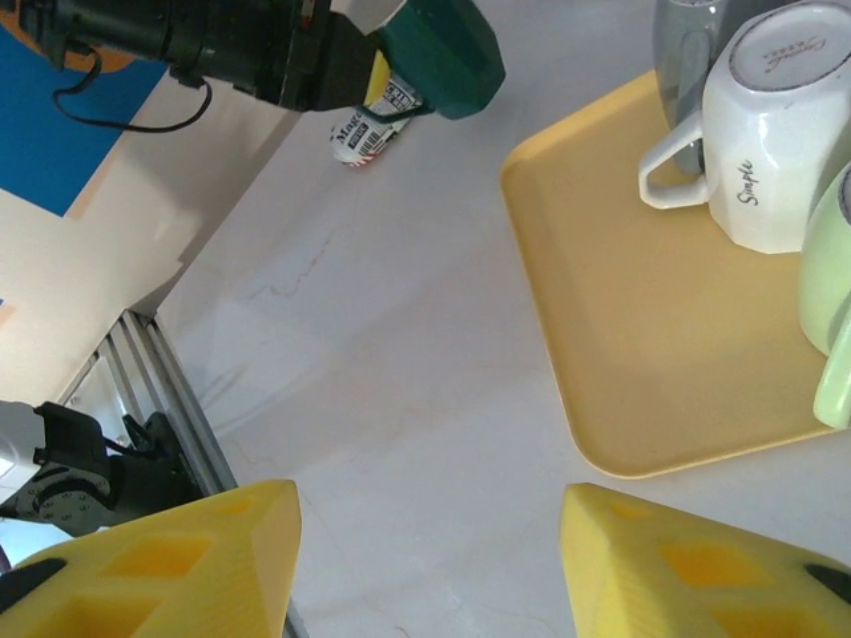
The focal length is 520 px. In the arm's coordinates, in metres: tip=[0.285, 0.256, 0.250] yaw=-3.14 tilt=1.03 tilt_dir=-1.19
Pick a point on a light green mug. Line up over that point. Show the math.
Light green mug: pixel (826, 265)
Going straight down, the gripper lands at: (659, 552)
Gap right in the picture ≈ 0.095 m
Gap up in the picture ≈ 0.103 m
Picture right, in the arm's axes = (cos(yaw), sin(yaw)) = (cos(-3.14), sin(-3.14)) = (-1.000, -0.002)
Picture up, in the arm's axes = (-sin(yaw), cos(yaw)) = (0.002, -1.000)
Move = gap right × picture right + gap up × picture up = 0.095 × (-1.000, -0.002) + 0.103 × (0.002, -1.000) = (-0.095, -0.103) m
Target = tip + move = (0.285, 0.256) + (-0.095, -0.103) = (0.190, 0.153) m
Distance to move = √((-0.095)² + (-0.103)²) = 0.140 m
Lined up to begin with (within 0.02 m)? 0.140 ≥ 0.02, so no
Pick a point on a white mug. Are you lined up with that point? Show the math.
White mug: pixel (773, 120)
Going straight down, the gripper lands at: (659, 552)
Gap right in the picture ≈ 0.092 m
Gap up in the picture ≈ 0.164 m
Picture right, in the arm's axes = (cos(yaw), sin(yaw)) = (cos(-3.14), sin(-3.14)) = (-1.000, -0.002)
Picture up, in the arm's axes = (-sin(yaw), cos(yaw)) = (0.002, -1.000)
Move = gap right × picture right + gap up × picture up = 0.092 × (-1.000, -0.002) + 0.164 × (0.002, -1.000) = (-0.092, -0.164) m
Target = tip + move = (0.285, 0.256) + (-0.092, -0.164) = (0.193, 0.092) m
Distance to move = √((-0.092)² + (-0.164)²) = 0.188 m
Lined up (within 0.02 m)? 0.188 ≥ 0.02, so no
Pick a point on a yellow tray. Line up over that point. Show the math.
Yellow tray: pixel (686, 366)
Going straight down, the gripper lands at: (659, 552)
Gap right in the picture ≈ 0.032 m
Gap up in the picture ≈ 0.098 m
Picture right, in the arm's axes = (cos(yaw), sin(yaw)) = (cos(-3.14), sin(-3.14)) = (-1.000, -0.002)
Picture up, in the arm's axes = (-sin(yaw), cos(yaw)) = (0.002, -1.000)
Move = gap right × picture right + gap up × picture up = 0.032 × (-1.000, -0.002) + 0.098 × (0.002, -1.000) = (-0.032, -0.098) m
Target = tip + move = (0.285, 0.256) + (-0.032, -0.098) = (0.253, 0.158) m
Distance to move = √((-0.032)² + (-0.098)²) = 0.103 m
Lined up to begin with (within 0.02 m)? 0.103 ≥ 0.02, so no
